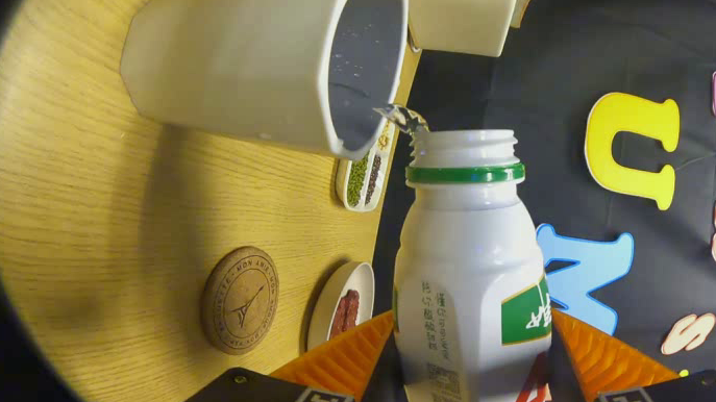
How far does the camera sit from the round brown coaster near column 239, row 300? The round brown coaster near column 239, row 300 sits about 0.197 meters away.
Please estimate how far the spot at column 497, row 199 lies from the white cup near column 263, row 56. That's roughly 0.074 meters.
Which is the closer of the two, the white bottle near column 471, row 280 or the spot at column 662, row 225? The closer one is the white bottle near column 471, row 280.
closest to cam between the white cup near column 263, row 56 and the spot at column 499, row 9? The white cup near column 263, row 56 is nearer the lens.
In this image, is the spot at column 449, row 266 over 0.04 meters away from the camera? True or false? True
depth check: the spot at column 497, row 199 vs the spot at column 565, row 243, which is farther The farther one is the spot at column 565, row 243.
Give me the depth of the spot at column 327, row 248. Looks like 0.353 meters.
